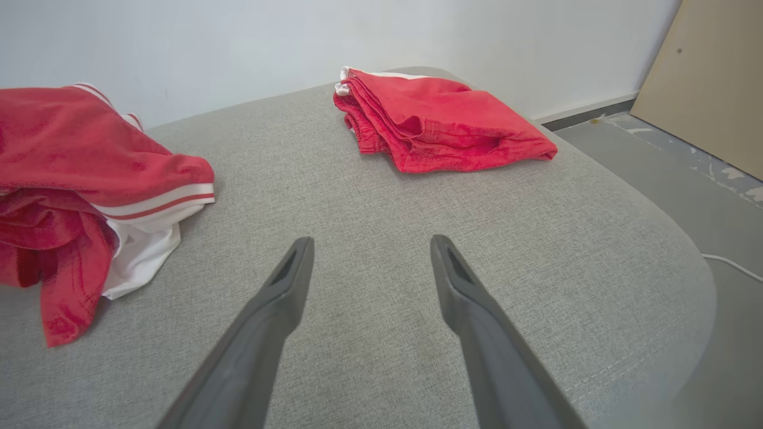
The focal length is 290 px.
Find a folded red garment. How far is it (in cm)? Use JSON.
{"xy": [442, 125], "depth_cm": 24.0}
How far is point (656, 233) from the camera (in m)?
0.222
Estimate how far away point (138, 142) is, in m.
0.214
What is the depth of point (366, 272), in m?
0.204
